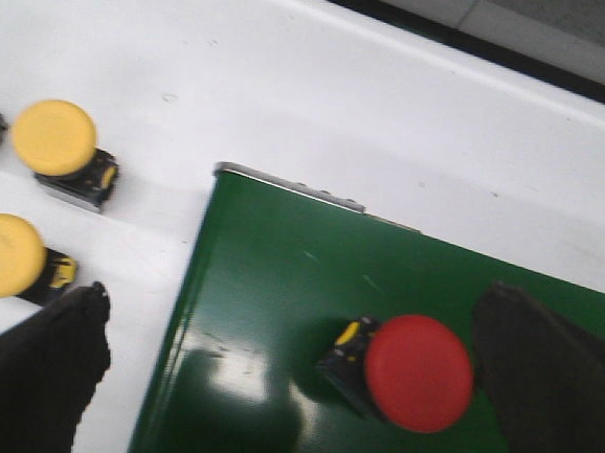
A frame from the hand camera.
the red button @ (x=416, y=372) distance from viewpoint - 17 centimeters.
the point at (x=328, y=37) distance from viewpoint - 37 centimeters.
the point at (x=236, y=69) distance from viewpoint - 35 centimeters.
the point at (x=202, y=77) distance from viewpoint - 34 centimeters.
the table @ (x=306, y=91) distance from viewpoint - 36 centimeters.
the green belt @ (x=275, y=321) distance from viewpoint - 25 centimeters.
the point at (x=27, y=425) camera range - 9 centimeters.
